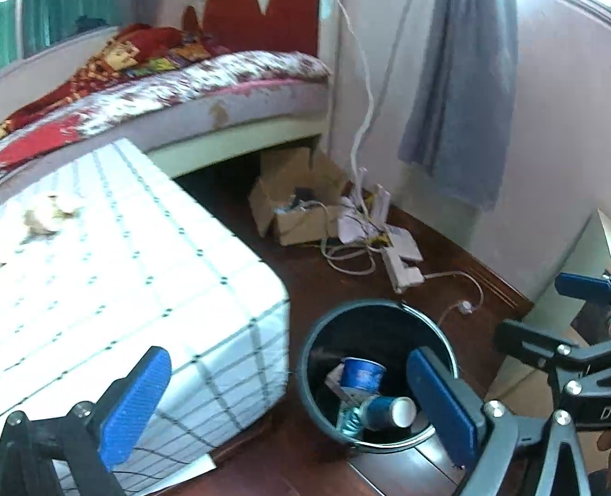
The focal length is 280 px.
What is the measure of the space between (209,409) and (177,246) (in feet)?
0.485

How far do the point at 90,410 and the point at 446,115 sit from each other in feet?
2.349

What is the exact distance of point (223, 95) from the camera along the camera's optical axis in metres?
0.655

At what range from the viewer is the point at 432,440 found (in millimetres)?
454

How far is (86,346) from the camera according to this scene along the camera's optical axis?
0.142m

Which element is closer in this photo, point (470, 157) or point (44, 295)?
point (44, 295)

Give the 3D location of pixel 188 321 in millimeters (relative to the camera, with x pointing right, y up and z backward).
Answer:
(-76, -48, -168)

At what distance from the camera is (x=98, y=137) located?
18.63 inches

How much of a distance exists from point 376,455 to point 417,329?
11.08 inches

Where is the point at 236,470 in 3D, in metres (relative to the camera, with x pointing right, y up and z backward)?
(-0.125, -0.422, -0.402)

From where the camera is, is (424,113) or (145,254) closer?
(145,254)

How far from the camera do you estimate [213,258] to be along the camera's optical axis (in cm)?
20.9

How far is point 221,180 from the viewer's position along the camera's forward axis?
1186mm

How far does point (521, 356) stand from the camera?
10.4cm

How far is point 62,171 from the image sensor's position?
0.380 m

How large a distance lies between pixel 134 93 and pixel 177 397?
0.692 meters

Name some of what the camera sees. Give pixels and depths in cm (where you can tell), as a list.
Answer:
- cardboard box (295,212): 83.9 cm
- pale cabinet (590,249)
- checked tablecloth (133,277): 19.1 cm
- grey curtain (461,92): 48.4 cm
- black trash bin (318,337): 39.5 cm
- bed (184,92): 58.1 cm

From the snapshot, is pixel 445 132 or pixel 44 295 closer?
pixel 44 295
